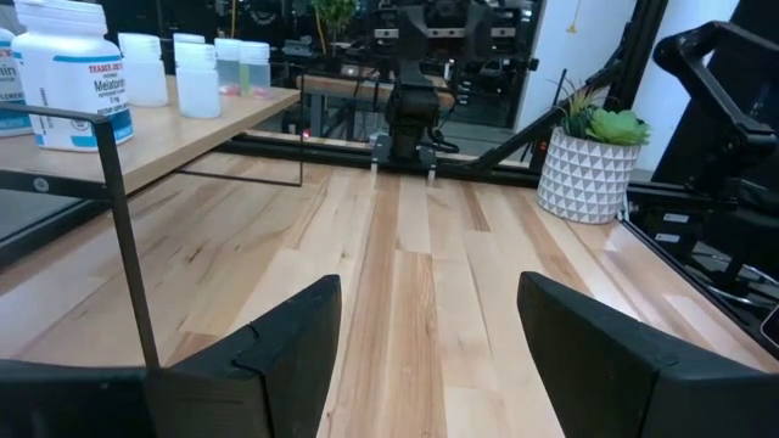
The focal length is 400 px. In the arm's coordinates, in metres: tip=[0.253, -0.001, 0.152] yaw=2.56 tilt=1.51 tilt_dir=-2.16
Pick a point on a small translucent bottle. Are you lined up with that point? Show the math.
Small translucent bottle: at (256, 50)
Where the gripper would land if lowered vertically: below the picture
Error right in the picture ≈ -0.174 m
Error up in the picture ≈ 0.398 m
Picture right, in the arm's axes = (cos(yaw), sin(yaw)) = (cos(2.56), sin(2.56)) = (-0.836, 0.549)
Picture up, in the arm's axes = (-sin(yaw), cos(yaw)) = (-0.549, -0.836)
Move = error right × picture right + error up × picture up = -0.174 × (-0.836, 0.549) + 0.398 × (-0.549, -0.836) = (-0.073, -0.428) m
Target = tip + move = (0.253, -0.001) + (-0.073, -0.428) = (0.180, -0.429) m
Length of the move = √((-0.073)² + (-0.428)²) = 0.434 m
Lined up (within 0.02 m)? 0.434 ≥ 0.02, so no
